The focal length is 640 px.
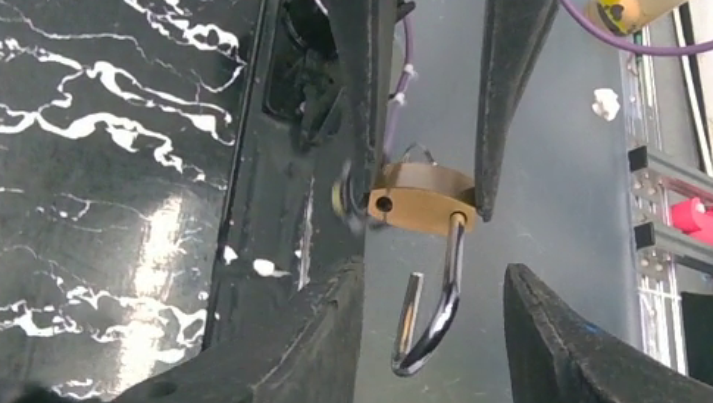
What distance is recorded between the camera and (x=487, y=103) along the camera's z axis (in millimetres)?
161

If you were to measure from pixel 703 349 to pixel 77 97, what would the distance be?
2.830ft

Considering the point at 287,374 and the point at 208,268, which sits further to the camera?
the point at 208,268

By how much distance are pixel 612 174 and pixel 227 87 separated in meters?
0.496

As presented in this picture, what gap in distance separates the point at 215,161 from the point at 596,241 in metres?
0.453

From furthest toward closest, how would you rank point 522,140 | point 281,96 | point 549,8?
point 522,140, point 281,96, point 549,8

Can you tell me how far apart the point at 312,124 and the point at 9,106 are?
219 millimetres

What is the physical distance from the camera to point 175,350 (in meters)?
0.455

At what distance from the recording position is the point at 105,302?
1.452 feet

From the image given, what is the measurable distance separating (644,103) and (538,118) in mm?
240

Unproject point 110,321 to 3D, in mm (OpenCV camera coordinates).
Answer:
(-159, 79, 441)

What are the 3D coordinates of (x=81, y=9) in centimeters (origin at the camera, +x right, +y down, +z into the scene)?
(-19.9, -14.1, 49.3)

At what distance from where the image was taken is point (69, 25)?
485 millimetres

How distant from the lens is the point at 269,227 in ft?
1.702

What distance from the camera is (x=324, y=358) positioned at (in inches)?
3.90

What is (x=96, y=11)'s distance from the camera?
19.58 inches

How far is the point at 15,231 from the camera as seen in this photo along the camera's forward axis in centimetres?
42.9

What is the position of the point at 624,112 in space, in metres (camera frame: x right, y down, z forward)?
(0.366, -0.122, 0.828)

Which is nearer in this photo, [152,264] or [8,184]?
[8,184]

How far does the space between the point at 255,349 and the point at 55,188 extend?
399 mm

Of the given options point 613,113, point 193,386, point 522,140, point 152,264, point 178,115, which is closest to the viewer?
point 193,386

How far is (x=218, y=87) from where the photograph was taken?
1.741 feet

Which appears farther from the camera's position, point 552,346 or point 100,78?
point 100,78
